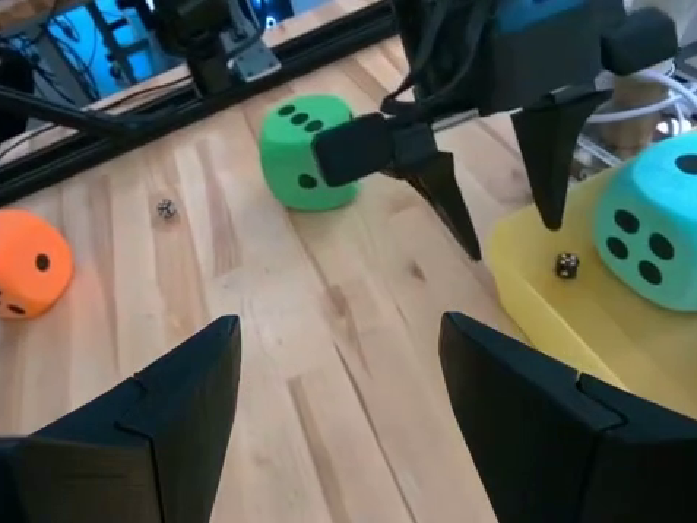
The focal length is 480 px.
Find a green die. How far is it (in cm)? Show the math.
Position in the image: (310, 114)
Endpoints: (302, 97), (311, 211)
Size in pixels = √((311 − 302)² + (211 − 97)²) = 114 px
True size ≈ 10.4 cm
Depth = focal length × true size ÷ size in pixels = 480 × 10.4 ÷ 114 = 43.8 cm
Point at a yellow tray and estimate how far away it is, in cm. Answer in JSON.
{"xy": [664, 352], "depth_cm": 29.6}
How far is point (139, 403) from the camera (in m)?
0.066
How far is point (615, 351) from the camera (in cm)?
30.5
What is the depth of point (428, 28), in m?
0.227
